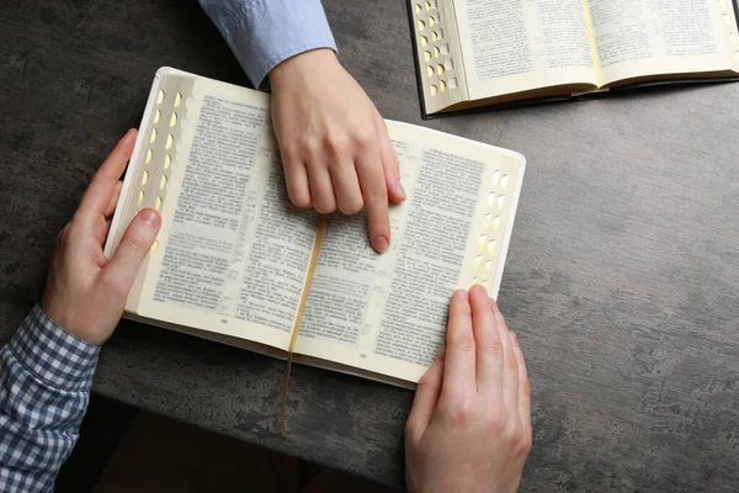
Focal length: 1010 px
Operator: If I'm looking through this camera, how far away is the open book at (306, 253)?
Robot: 762 millimetres
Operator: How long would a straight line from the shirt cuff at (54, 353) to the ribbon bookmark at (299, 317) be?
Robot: 185 millimetres
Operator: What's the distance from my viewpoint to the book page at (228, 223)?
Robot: 762 millimetres
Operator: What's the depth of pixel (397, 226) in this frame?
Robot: 769 millimetres
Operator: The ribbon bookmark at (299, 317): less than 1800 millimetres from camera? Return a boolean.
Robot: true
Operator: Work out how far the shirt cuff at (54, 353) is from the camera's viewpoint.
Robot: 753 millimetres
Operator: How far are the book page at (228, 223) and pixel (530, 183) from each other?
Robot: 243 millimetres
